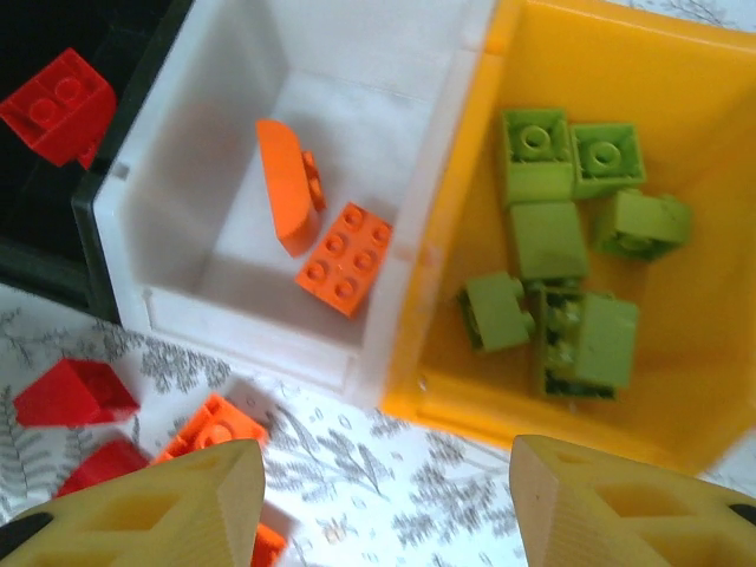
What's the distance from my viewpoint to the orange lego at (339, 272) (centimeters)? 21.7
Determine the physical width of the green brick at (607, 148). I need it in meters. 0.030
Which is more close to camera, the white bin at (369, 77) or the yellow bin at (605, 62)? yellow bin
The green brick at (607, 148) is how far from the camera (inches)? 8.8
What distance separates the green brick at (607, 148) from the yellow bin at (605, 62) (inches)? 1.6
